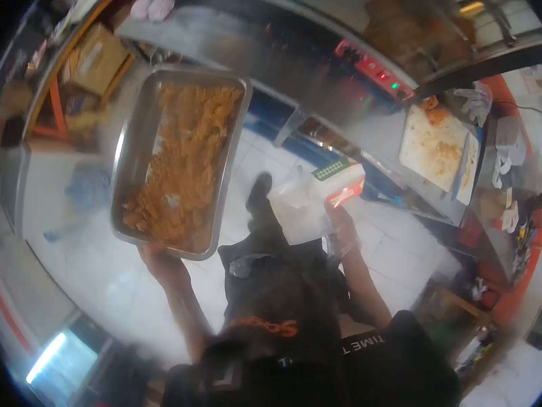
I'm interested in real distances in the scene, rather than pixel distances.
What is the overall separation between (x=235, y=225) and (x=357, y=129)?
3.454ft

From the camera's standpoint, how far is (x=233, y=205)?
4.676 ft

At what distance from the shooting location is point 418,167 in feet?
1.669

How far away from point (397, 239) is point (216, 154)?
1.683 metres

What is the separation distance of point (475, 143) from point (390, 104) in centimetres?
50.6

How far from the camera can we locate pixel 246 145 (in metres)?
1.291

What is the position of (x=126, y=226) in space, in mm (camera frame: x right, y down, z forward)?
(-250, 40, 295)

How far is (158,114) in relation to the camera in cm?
31.4

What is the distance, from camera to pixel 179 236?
0.319 m

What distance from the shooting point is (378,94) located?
1.582 feet

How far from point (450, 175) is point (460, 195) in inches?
3.55

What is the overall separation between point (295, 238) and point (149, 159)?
13.30 inches

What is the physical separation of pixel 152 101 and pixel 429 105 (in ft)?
2.377

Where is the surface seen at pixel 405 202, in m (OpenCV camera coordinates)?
(0.617, 0.000, 0.823)

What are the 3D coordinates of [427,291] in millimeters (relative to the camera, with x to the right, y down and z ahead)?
(1628, 955, 1596)

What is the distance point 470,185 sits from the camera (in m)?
0.541

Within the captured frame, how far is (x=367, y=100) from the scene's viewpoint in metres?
0.524

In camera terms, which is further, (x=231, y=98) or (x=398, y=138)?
(x=398, y=138)

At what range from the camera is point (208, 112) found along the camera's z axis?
0.314 m
